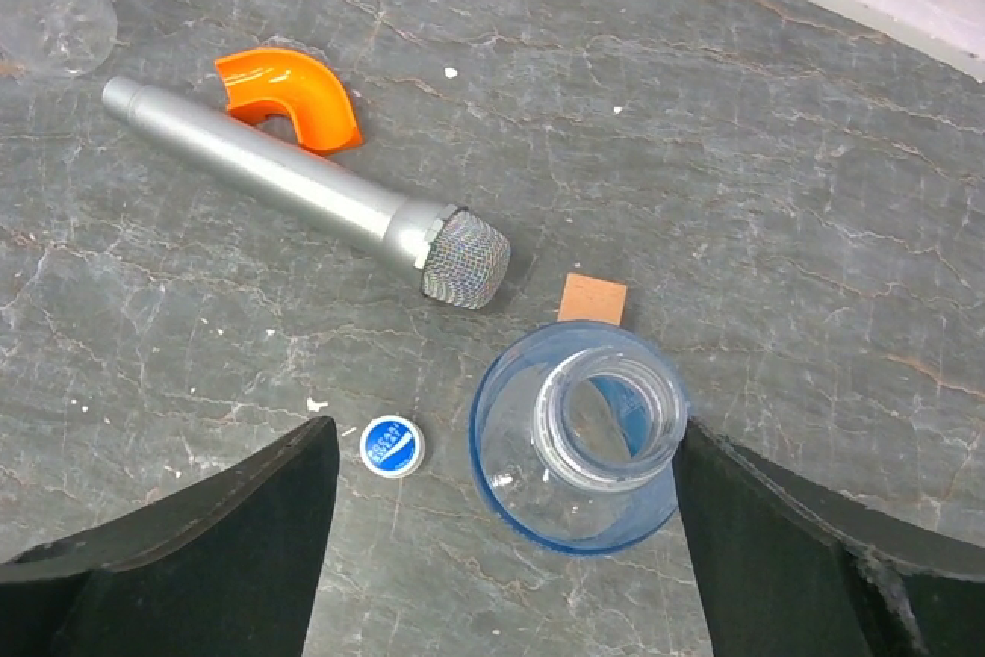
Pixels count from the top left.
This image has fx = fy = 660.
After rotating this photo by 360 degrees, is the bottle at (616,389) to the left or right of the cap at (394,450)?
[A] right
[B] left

[A] right

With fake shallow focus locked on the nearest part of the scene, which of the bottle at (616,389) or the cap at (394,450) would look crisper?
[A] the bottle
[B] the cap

[A] the bottle

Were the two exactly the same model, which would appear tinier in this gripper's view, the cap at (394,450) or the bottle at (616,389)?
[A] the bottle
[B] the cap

[B] the cap

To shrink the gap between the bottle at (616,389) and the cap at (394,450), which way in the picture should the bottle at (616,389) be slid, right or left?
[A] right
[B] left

[B] left

